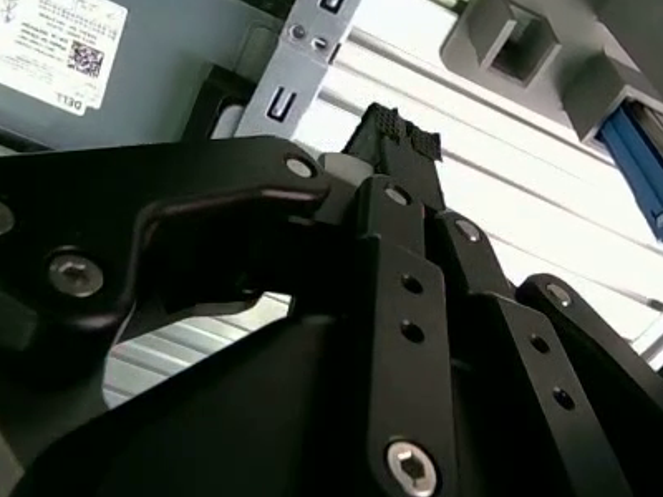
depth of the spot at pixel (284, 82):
18.8 centimetres
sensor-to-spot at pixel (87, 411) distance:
7.2 centimetres
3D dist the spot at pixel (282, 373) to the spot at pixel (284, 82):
12.5 centimetres
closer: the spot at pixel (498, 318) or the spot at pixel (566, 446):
the spot at pixel (566, 446)
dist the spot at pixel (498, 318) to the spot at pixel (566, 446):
2.6 centimetres
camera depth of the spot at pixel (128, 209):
8.5 centimetres
